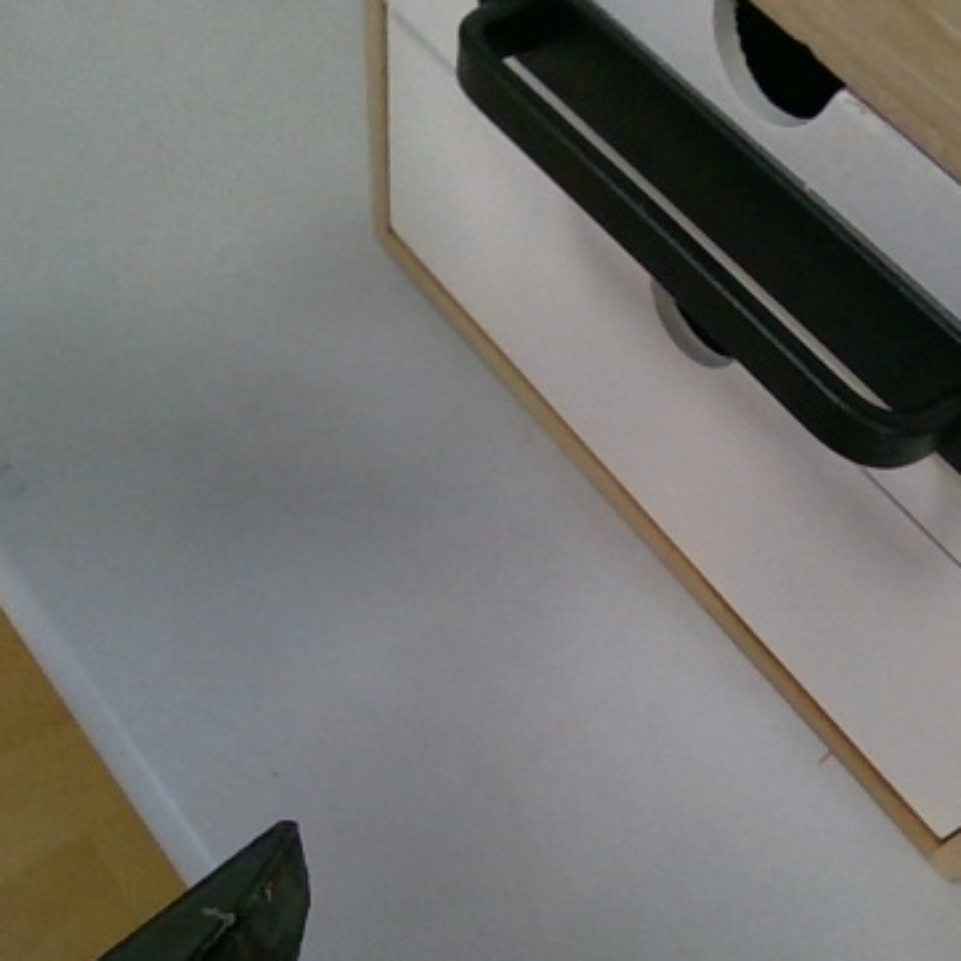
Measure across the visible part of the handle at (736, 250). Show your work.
True span ≈ 4.2 cm
Opposite edges: (685, 309), (797, 181)
Span in the image = √((797 - 685)² + (309 - 181)²) = 170 px
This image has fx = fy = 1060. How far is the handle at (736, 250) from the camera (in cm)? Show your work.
Distance = focal length × true span / span in the image = 1060 × 4.2 / 170 = 26.2 cm
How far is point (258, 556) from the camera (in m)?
0.373
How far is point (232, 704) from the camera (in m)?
0.344
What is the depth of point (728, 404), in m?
0.318
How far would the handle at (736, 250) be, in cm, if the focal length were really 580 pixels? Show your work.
Distance = focal length × true span / span in the image = 580 × 4.2 / 170 = 14.3 cm
